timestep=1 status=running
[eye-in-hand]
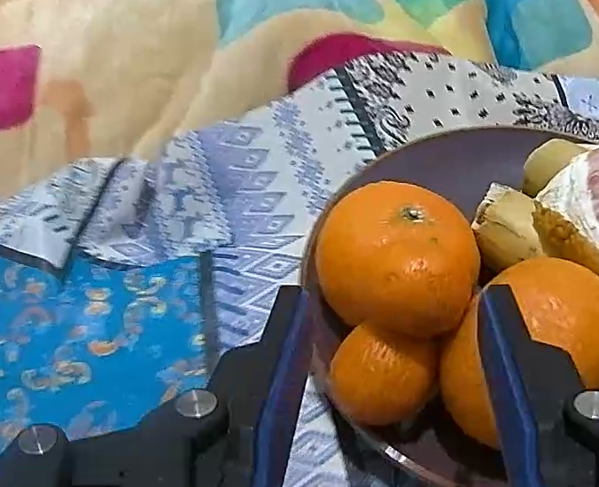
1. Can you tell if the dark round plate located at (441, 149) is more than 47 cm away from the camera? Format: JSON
{"estimate": false}
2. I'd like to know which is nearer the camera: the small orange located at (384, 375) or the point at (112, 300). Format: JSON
{"estimate": "small orange located at (384, 375)"}
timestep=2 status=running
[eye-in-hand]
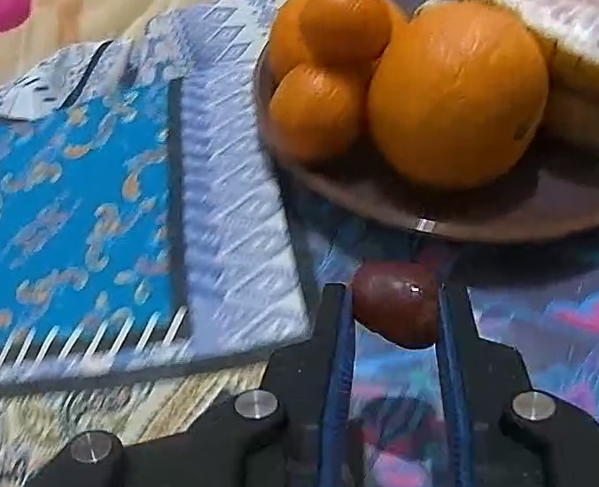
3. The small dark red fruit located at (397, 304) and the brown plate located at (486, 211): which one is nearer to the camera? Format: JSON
{"estimate": "small dark red fruit"}
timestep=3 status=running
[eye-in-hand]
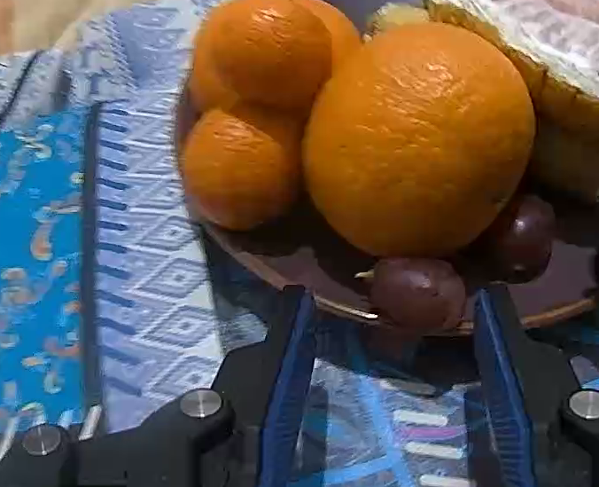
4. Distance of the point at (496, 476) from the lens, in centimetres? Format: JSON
{"estimate_cm": 12.9}
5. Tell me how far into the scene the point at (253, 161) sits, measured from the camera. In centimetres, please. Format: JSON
{"estimate_cm": 14.0}
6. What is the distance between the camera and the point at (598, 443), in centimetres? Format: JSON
{"estimate_cm": 6.6}
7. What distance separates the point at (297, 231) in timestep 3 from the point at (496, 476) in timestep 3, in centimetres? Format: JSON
{"estimate_cm": 9.1}
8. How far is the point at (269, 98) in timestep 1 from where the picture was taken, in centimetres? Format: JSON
{"estimate_cm": 37.5}
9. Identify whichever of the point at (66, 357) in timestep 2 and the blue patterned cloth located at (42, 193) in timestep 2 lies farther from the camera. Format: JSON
{"estimate": "blue patterned cloth located at (42, 193) in timestep 2"}
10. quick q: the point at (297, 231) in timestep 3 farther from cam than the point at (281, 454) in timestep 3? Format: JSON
{"estimate": true}
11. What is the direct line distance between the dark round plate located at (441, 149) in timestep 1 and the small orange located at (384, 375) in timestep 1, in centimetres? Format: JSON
{"estimate_cm": 14.4}
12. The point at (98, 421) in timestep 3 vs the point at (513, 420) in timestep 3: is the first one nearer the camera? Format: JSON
{"estimate": false}
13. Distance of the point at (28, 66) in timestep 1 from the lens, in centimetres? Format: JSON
{"estimate_cm": 41.2}
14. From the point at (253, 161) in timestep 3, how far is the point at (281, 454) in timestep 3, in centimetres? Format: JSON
{"estimate_cm": 7.9}
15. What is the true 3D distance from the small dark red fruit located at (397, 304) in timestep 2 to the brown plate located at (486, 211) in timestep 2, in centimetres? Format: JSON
{"estimate_cm": 7.8}
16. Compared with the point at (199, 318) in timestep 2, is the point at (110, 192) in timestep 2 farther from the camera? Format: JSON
{"estimate": true}
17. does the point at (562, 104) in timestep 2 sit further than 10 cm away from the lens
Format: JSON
{"estimate": true}
